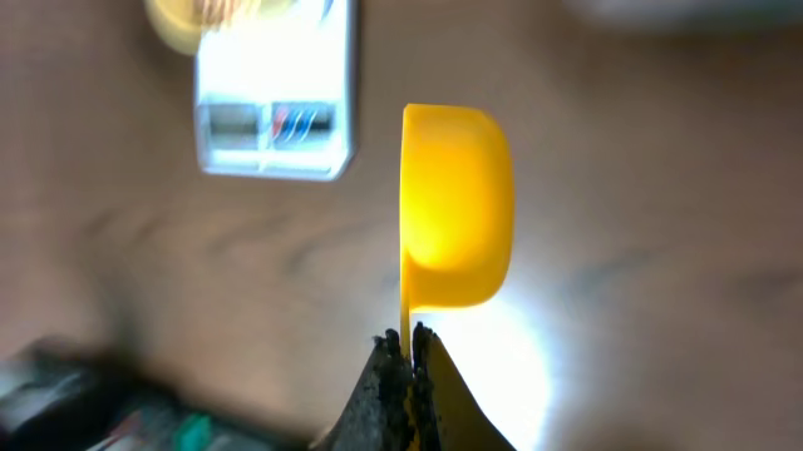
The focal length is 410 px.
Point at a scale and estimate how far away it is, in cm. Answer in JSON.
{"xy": [274, 57], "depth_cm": 32.3}
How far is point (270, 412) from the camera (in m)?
0.403
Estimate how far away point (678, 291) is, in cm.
24.7
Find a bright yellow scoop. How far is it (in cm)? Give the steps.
Location: (456, 186)
Edges: (457, 107), (457, 307)
Size in the image = 307 - 107 = 200 px
Physical size ~ 5.0 cm
Distance = focal length * physical size / size in the image = 410 * 5.0 / 200 = 10.2 cm
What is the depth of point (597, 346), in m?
0.270
